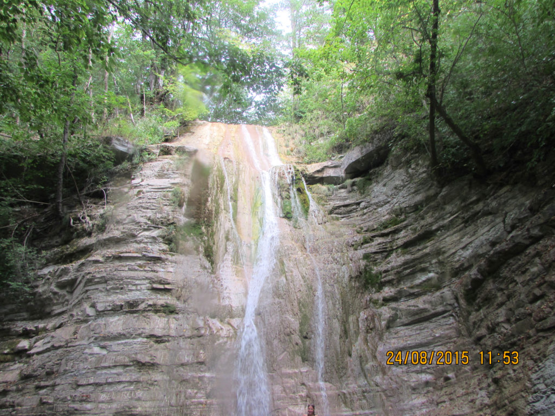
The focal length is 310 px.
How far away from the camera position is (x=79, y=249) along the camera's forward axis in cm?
857

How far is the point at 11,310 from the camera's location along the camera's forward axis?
25.6ft

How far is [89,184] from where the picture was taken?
1031 cm

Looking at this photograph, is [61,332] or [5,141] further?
[5,141]

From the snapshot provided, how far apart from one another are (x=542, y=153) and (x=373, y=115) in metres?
4.53

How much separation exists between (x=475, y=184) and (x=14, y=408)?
35.5ft

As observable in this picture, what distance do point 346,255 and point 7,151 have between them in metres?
10.7

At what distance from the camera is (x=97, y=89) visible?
13.4 meters

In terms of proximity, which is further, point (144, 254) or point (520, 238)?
point (144, 254)

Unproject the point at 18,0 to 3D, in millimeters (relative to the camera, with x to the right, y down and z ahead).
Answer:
(-3808, -3050, 4504)

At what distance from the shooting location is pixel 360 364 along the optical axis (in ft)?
21.8

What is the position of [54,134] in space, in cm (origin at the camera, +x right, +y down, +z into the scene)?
(-693, -228, 951)

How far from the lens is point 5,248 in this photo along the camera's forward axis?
8367 mm

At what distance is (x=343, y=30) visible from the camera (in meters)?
8.61

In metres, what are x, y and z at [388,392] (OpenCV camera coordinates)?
(2.16, 3.60, 5.96)

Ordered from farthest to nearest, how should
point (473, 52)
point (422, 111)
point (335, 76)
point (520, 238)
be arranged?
point (335, 76) > point (422, 111) > point (473, 52) > point (520, 238)

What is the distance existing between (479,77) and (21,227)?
12.8 m

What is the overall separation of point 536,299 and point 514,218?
5.24 ft

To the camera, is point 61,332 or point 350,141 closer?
point 61,332

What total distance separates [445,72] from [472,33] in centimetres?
109

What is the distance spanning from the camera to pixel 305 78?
665cm

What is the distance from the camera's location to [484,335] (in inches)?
212

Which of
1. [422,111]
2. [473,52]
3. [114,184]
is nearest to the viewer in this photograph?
[473,52]
